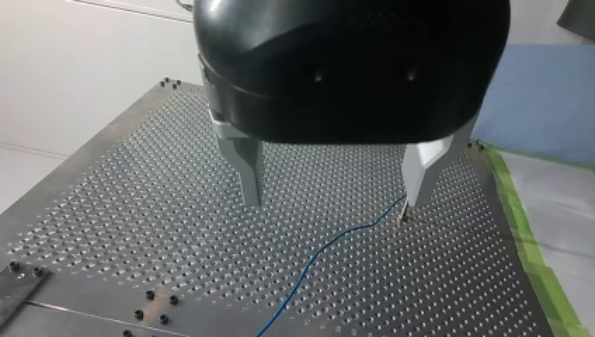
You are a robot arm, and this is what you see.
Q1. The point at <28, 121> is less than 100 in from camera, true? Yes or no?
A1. Yes

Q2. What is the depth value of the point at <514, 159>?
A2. 40.5 in

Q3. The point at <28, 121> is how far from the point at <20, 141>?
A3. 4.8 in

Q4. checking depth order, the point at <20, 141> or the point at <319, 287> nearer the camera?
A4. The point at <319, 287>

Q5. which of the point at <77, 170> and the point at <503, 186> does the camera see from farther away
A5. The point at <503, 186>

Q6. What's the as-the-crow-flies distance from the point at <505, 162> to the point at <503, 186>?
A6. 5.1 in

